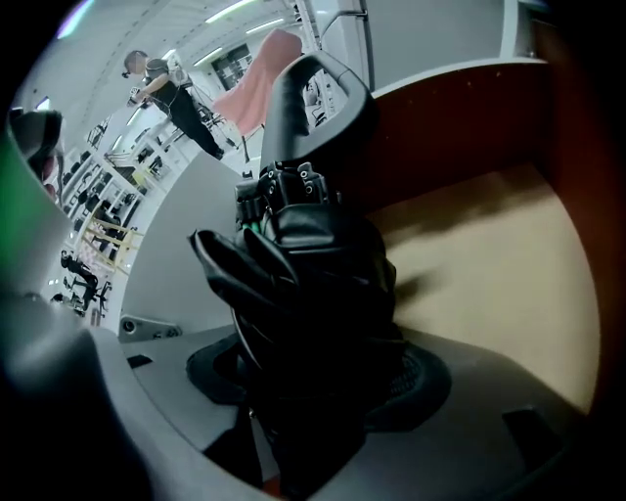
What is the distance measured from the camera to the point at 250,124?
910mm

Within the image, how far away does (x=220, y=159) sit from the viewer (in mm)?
1421

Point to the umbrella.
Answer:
(303,264)
